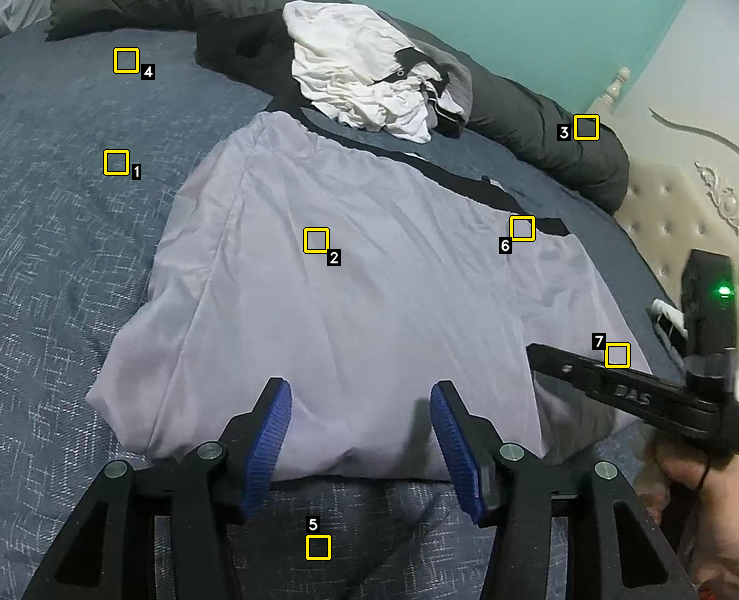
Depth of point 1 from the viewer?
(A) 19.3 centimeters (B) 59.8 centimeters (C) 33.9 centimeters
(A) 19.3 centimeters
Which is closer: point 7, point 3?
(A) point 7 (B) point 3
(A) point 7
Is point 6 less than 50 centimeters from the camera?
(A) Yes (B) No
(A) Yes
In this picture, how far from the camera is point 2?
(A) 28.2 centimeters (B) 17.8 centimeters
(B) 17.8 centimeters
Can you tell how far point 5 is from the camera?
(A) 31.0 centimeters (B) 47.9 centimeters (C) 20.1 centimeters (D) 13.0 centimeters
(D) 13.0 centimeters
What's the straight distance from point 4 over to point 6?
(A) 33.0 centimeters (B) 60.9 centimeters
(B) 60.9 centimeters
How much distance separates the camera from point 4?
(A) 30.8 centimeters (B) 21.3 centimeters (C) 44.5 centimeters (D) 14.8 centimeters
(A) 30.8 centimeters
